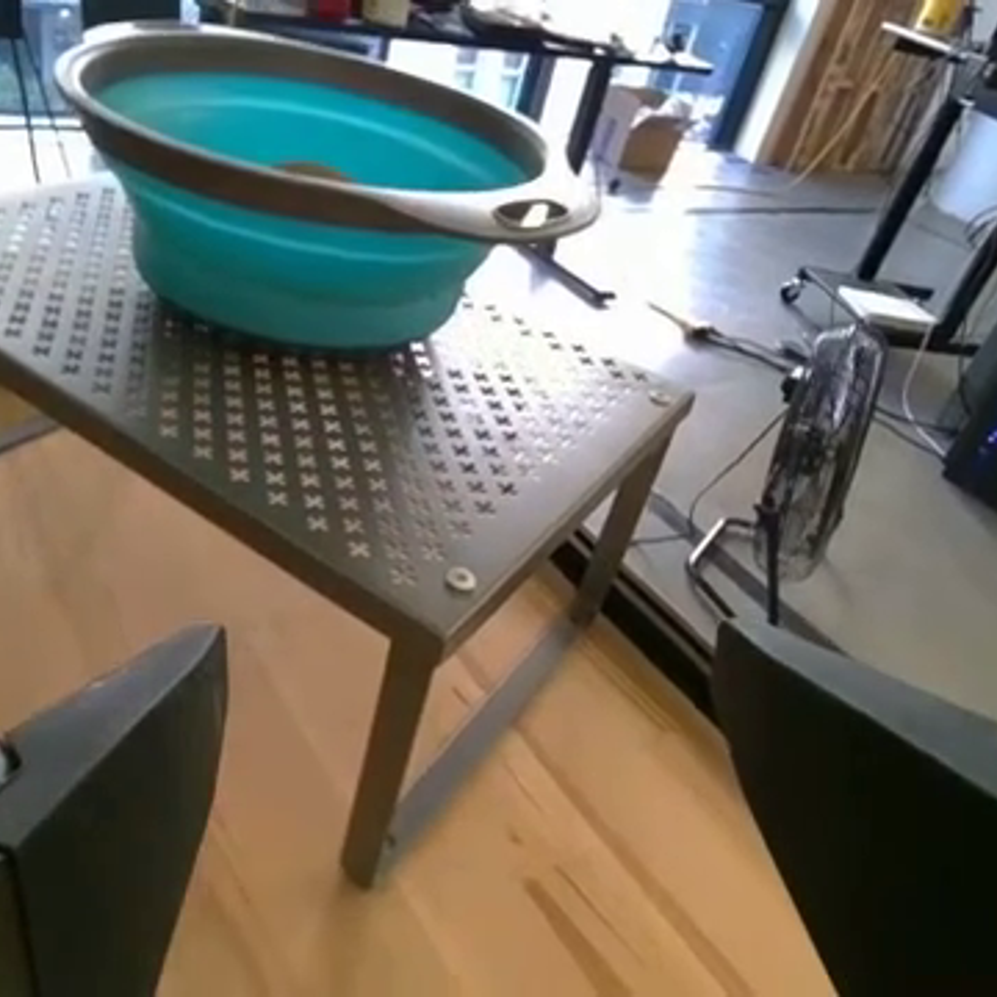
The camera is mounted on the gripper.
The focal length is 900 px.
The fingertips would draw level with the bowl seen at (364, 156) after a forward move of 37.4 cm.
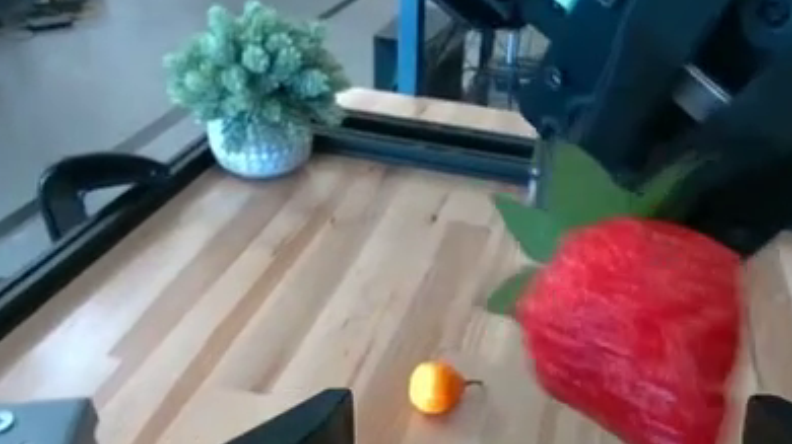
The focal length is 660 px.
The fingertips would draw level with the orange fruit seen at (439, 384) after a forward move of 26.7 cm.
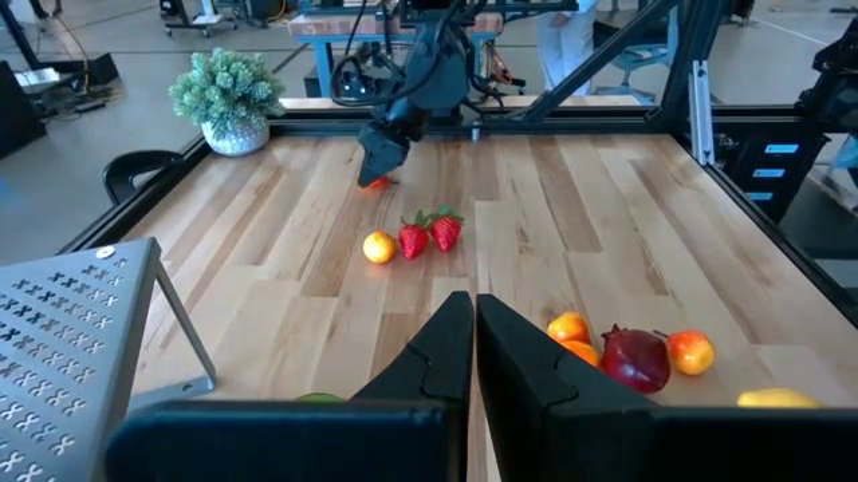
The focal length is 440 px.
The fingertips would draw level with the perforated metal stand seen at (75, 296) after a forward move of 10.1 cm.
